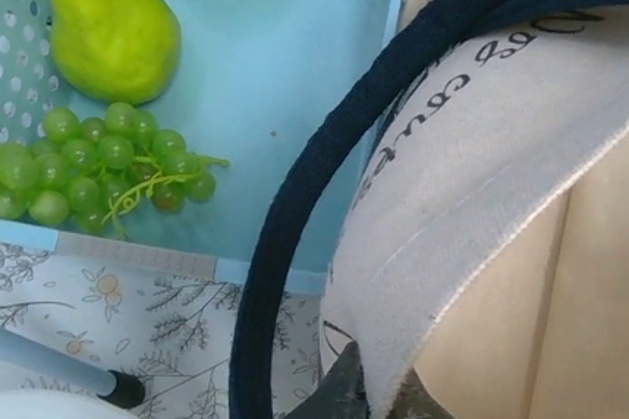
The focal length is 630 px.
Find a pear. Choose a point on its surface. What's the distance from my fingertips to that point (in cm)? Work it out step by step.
Where the fingertips would meet: at (375, 357), depth ≈ 14.9 cm
Pear: at (112, 30), depth ≈ 33.5 cm
Forward = object depth − fingertip depth = 33.5 − 14.9 = 18.6 cm
Right of the fingertips ≈ -14.4 cm
Down from the fingertips ≈ -15.2 cm
Total distance = √(forward² + right² + down²) = √(18.6² + (-14.4)² + (-15.2)²) = 28.0 cm
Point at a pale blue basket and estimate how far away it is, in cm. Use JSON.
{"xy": [317, 95], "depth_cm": 39.8}
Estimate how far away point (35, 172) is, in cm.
31.4
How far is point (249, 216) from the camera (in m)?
0.387
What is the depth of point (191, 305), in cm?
38.5
